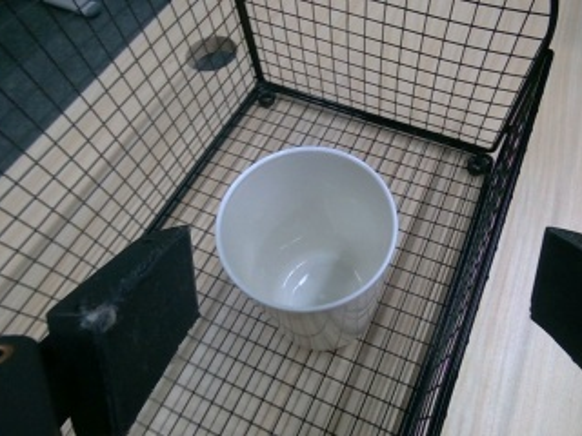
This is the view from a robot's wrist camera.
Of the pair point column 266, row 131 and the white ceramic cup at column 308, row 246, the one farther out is point column 266, row 131.
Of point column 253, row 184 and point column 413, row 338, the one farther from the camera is point column 413, row 338.
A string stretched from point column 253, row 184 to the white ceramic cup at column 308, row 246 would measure 8.6 cm.
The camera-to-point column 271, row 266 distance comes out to 23.6 cm.
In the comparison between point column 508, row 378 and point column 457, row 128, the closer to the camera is point column 508, row 378.
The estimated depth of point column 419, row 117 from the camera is 31.3 cm.
